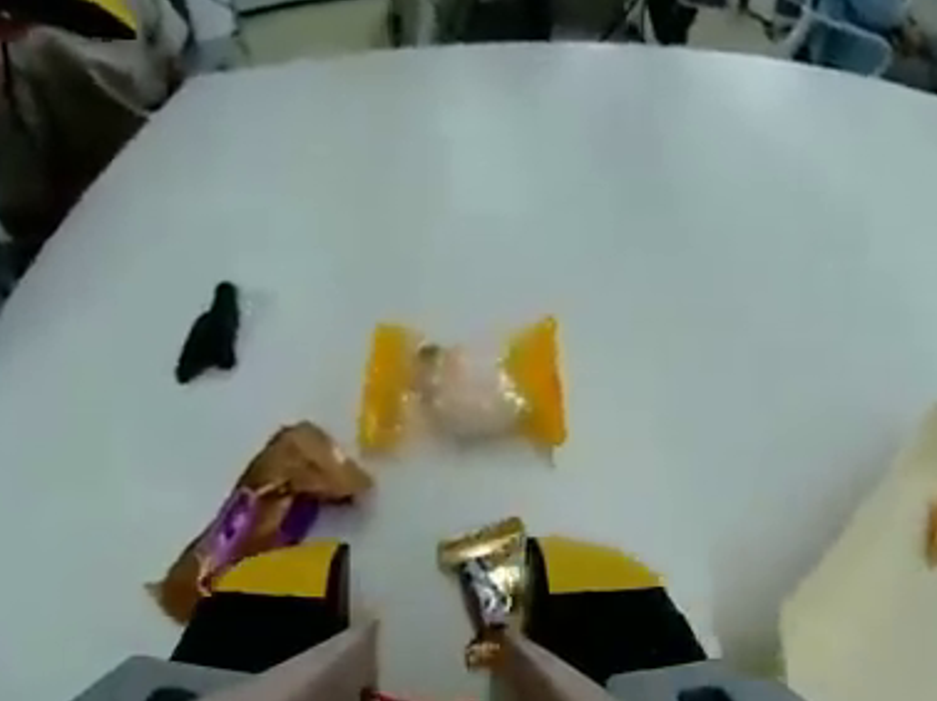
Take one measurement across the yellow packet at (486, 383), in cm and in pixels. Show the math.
True size ≈ 7.0 cm
Endpoints: (363, 385), (559, 382)
Apparent size = √((559 - 363)² + (385 - 382)²) = 196 px
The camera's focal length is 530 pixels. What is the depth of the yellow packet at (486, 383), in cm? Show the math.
Depth = focal length · true size / apparent size = 530 · 7.0 / 196 = 18.9 cm
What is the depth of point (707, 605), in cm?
12.7
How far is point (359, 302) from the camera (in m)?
0.232
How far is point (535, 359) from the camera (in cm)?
17.9
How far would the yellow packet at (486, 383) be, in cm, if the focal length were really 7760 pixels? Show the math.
Depth = focal length · true size / apparent size = 7760 · 7.0 / 196 = 277.1 cm
